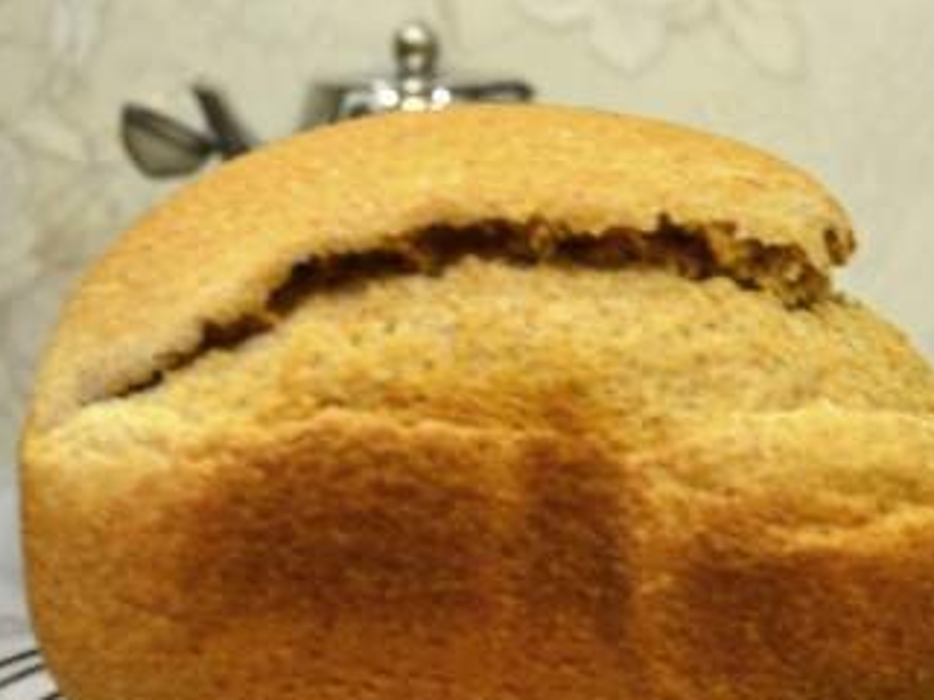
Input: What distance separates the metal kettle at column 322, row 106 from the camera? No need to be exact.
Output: 1.38 metres
